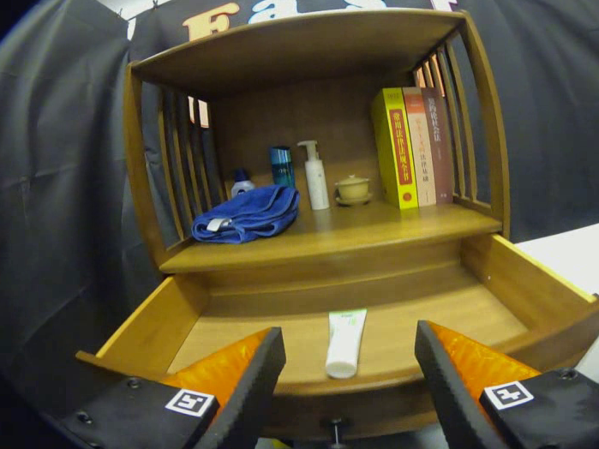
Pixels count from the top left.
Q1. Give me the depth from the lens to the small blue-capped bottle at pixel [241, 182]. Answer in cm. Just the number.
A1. 69.6

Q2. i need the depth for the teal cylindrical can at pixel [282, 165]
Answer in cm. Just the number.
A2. 65.1

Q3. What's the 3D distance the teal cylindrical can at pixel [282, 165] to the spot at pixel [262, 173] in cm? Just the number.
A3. 9.7

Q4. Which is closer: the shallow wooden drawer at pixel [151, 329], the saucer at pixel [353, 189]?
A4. shallow wooden drawer

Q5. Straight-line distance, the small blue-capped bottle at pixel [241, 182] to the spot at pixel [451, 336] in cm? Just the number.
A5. 65.1

